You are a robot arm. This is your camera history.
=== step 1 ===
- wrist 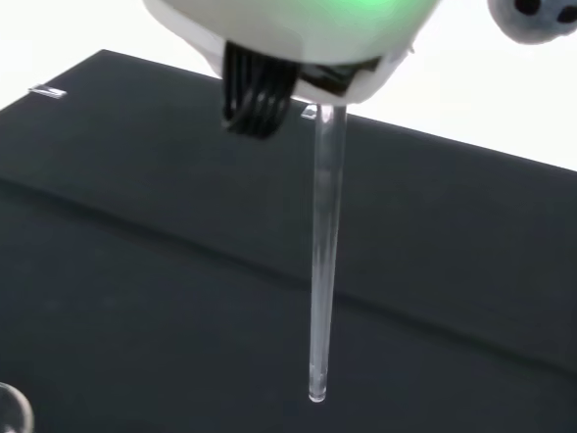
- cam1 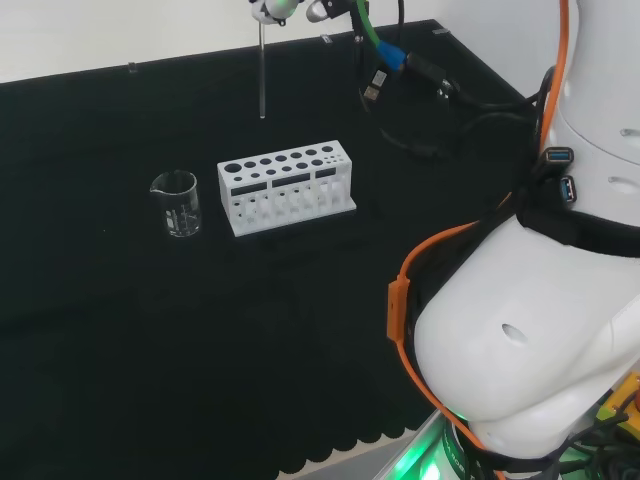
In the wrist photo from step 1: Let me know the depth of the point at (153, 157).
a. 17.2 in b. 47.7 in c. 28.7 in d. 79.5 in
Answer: c
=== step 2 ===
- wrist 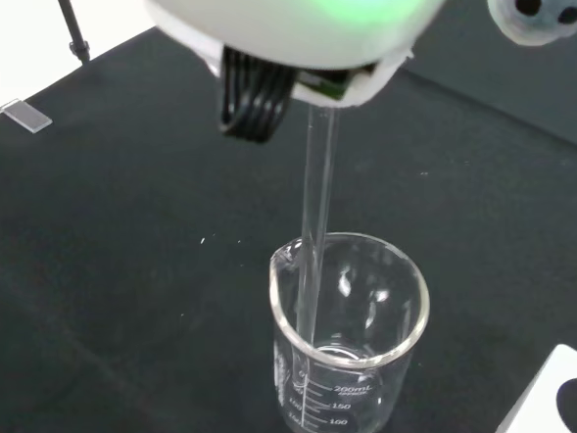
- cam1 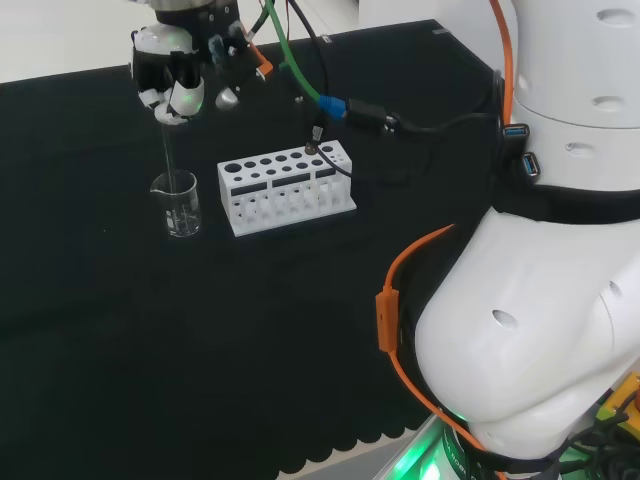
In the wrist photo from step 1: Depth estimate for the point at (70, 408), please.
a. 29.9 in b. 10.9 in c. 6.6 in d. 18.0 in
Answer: d
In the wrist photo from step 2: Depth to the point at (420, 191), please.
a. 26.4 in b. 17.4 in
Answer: b
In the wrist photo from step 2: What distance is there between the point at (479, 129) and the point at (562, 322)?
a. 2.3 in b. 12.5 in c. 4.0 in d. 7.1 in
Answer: d
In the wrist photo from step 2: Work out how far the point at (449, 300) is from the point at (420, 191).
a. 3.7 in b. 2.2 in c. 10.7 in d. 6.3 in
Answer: a
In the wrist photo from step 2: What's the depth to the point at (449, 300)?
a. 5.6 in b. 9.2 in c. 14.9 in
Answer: c
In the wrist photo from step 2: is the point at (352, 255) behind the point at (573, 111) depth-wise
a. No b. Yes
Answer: a
